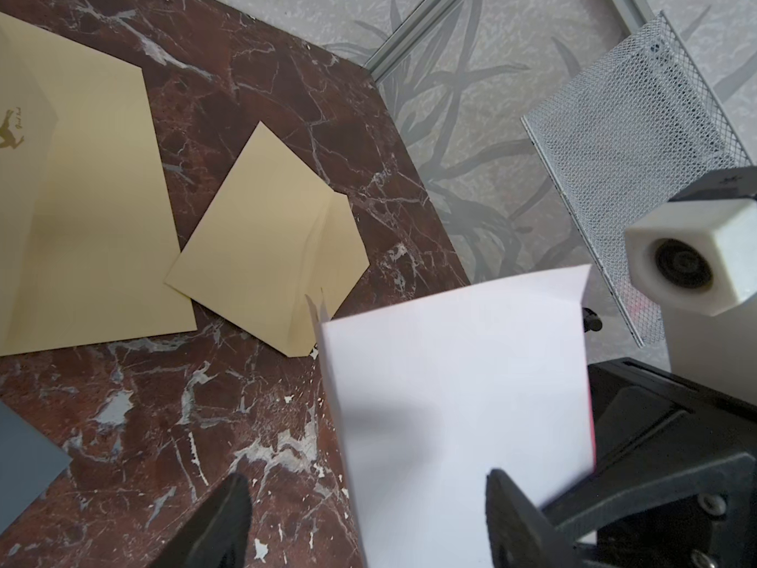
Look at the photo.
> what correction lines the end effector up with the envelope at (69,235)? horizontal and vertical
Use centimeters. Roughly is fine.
18 centimetres left and 1 centimetre up
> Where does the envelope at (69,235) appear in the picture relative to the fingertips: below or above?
above
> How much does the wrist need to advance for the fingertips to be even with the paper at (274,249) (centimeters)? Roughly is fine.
roughly 26 centimetres
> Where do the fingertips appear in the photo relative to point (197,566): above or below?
above
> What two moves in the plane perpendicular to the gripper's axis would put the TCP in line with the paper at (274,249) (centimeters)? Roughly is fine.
9 centimetres left; 4 centimetres down
